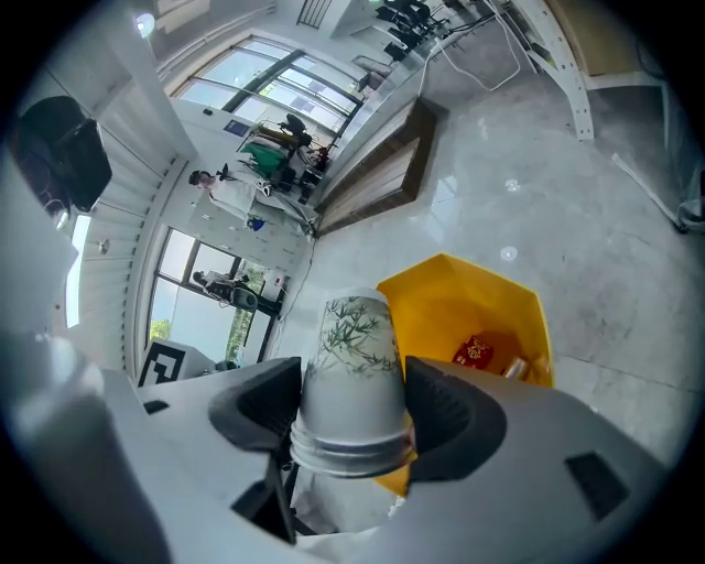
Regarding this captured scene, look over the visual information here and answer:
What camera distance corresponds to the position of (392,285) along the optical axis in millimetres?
221

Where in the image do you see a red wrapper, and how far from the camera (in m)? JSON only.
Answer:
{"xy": [476, 350], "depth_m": 0.294}

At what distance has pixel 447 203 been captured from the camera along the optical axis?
537 millimetres

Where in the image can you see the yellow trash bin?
(489,308)

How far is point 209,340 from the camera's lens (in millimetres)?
2708

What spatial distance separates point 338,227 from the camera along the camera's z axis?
147.5 centimetres

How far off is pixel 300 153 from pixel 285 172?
469 mm

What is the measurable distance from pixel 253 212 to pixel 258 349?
2.612 metres

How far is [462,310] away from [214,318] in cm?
391.8

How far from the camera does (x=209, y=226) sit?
197.9 cm

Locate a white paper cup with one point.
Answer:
(356, 362)

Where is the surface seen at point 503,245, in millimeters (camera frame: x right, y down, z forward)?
(385, -87, 333)

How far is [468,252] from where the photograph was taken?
0.418m

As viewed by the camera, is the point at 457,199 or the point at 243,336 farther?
the point at 243,336

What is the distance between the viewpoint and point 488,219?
1.266ft

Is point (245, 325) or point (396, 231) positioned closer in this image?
point (396, 231)

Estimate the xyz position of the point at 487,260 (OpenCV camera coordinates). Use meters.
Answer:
(0.353, -0.049, 0.364)

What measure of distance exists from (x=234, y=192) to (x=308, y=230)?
98.4 centimetres

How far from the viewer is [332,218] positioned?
148.9 centimetres

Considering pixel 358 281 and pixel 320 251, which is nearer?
pixel 358 281
